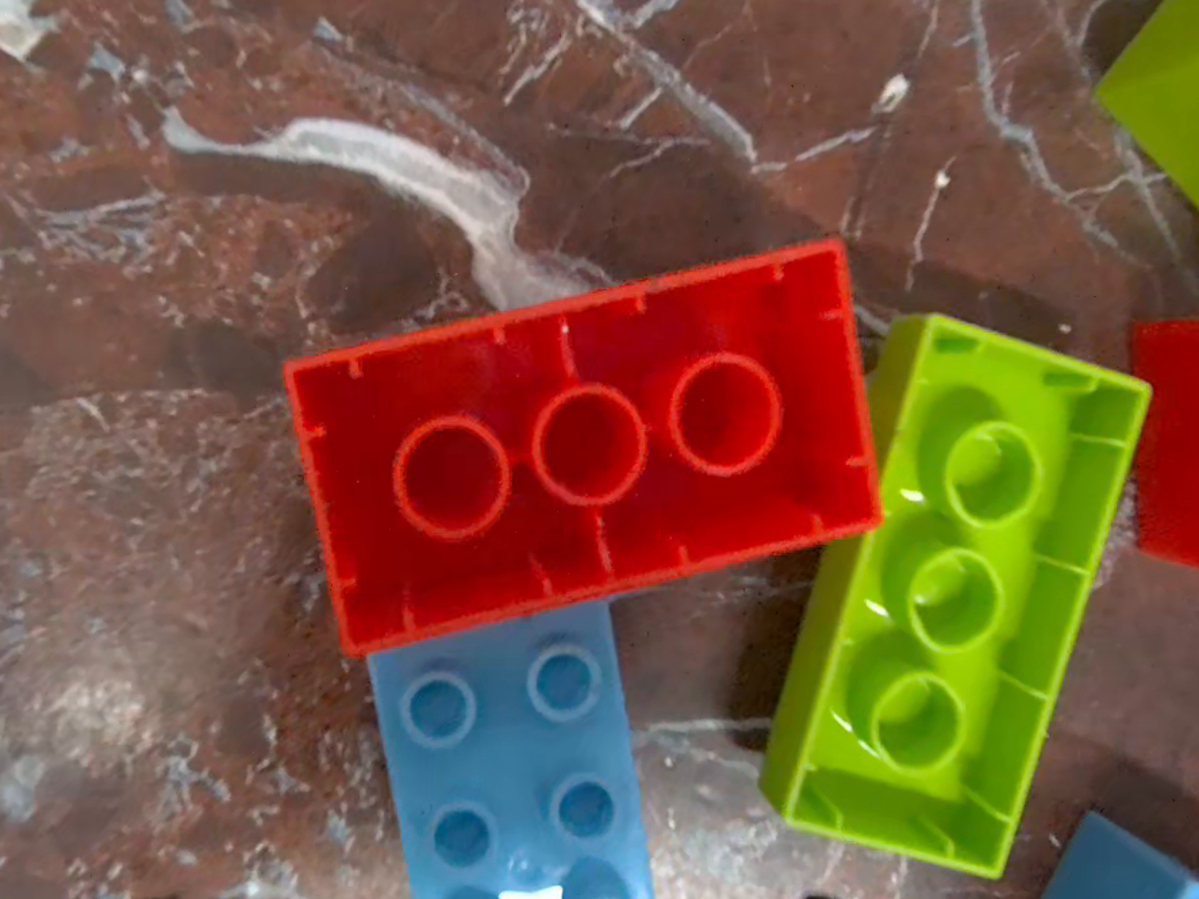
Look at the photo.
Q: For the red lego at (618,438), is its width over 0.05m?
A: No.
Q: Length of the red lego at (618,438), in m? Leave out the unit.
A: 0.064
